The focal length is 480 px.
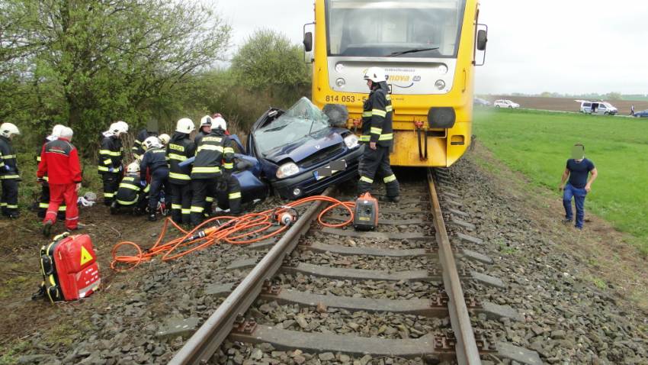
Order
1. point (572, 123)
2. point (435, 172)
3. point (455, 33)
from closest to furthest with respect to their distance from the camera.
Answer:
1. point (455, 33)
2. point (435, 172)
3. point (572, 123)

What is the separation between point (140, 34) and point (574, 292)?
11169 millimetres

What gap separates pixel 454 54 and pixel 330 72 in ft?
6.80

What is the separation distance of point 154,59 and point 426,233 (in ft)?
33.2

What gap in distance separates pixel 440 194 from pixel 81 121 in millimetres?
9573

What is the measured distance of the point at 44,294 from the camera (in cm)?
470

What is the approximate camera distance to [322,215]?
20.7 ft

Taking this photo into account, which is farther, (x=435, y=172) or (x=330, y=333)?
(x=435, y=172)

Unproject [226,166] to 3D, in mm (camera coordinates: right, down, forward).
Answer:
(-1421, -227, 7012)

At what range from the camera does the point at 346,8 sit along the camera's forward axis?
8.25m

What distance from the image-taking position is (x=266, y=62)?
26500 mm

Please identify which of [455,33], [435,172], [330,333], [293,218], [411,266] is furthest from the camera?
[435,172]

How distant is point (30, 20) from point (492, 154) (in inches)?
707

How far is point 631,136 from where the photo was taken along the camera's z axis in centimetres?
3114

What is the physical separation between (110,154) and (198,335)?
6.53 meters

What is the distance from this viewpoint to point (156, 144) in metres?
8.17

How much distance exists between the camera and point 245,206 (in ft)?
25.0

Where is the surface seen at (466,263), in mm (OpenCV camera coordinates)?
(1368, 781, 4652)

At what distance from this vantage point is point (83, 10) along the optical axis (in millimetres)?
10461

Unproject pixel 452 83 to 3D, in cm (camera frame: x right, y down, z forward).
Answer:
(211, -162, 793)

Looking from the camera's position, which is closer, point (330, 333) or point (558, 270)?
point (330, 333)

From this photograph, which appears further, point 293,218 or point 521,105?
point 521,105

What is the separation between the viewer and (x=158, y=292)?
14.2ft
